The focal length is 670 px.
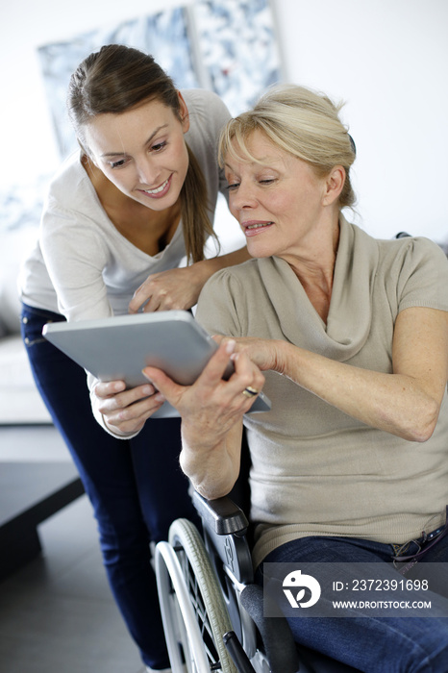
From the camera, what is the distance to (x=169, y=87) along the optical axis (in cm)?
129

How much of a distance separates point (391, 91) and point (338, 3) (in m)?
0.57

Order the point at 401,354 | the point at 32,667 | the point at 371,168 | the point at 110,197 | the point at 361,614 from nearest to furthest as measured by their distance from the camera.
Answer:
the point at 361,614, the point at 401,354, the point at 110,197, the point at 32,667, the point at 371,168

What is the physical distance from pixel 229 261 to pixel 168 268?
0.20m

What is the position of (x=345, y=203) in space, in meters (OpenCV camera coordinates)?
(0.26, -0.29, 1.46)

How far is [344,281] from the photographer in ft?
4.47

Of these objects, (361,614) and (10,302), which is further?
(10,302)

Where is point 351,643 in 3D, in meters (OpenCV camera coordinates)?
(0.19, 0.46, 1.01)

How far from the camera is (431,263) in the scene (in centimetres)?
132

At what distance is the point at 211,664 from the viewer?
4.35 ft

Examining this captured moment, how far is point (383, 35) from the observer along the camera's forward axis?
3.64 meters

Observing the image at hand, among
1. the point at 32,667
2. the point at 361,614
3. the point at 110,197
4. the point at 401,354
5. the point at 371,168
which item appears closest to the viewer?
the point at 361,614

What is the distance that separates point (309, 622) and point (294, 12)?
3.62 metres

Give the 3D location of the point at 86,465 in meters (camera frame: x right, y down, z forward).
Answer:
(-0.35, 0.33, 1.69)

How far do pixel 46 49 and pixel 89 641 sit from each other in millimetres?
3874

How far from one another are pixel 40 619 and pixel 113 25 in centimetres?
353

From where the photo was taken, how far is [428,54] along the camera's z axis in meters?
3.57

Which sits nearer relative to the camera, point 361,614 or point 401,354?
point 361,614

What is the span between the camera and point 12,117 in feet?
16.0

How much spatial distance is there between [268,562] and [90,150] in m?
0.84

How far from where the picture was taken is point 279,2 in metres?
3.88

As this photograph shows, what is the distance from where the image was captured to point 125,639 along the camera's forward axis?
215 centimetres

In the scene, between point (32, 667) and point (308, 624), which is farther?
point (32, 667)
